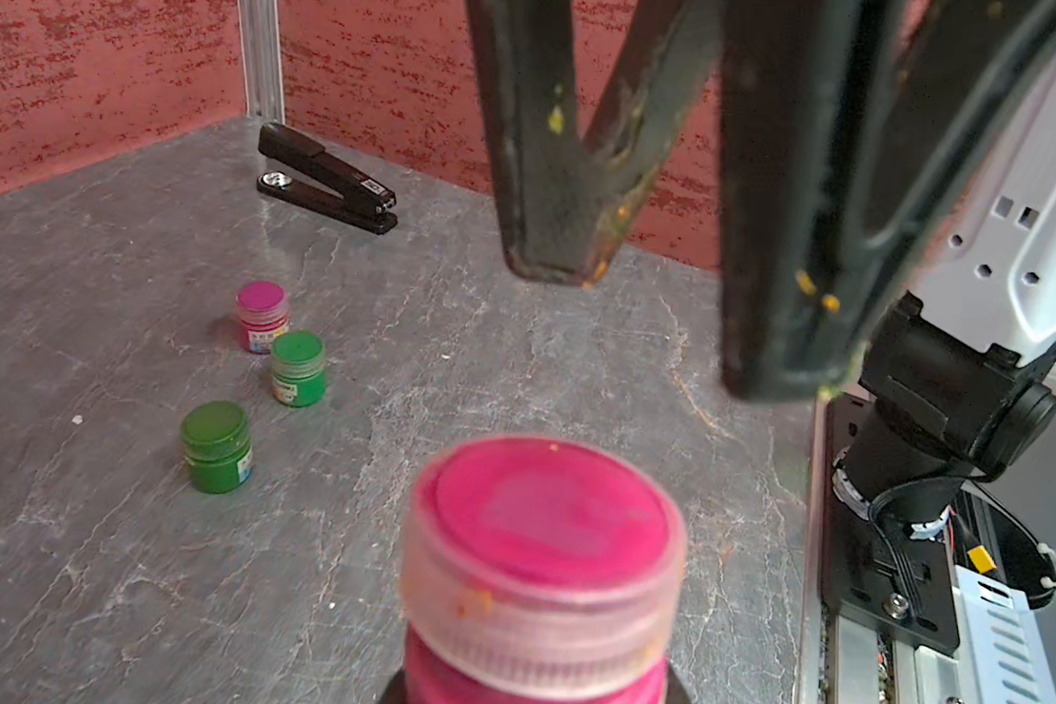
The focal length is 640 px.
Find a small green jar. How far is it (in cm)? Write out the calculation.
Position in the image: (215, 429)
Edges: (210, 403), (223, 492)
Apparent size = √((223 − 210)² + (492 − 403)²) = 90 px
True size ≈ 4.7 cm
Depth = focal length × true size ÷ apparent size = 640 × 4.7 ÷ 90 = 33.4 cm
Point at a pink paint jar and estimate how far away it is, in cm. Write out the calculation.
Position in the image: (545, 540)
Edges: (406, 645), (665, 683)
Apparent size = √((665 − 406)² + (683 − 645)²) = 262 px
True size ≈ 2.9 cm
Depth = focal length × true size ÷ apparent size = 640 × 2.9 ÷ 262 = 7.1 cm
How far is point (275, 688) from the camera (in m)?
0.28
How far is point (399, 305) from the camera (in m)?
0.53
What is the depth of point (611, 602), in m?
0.06
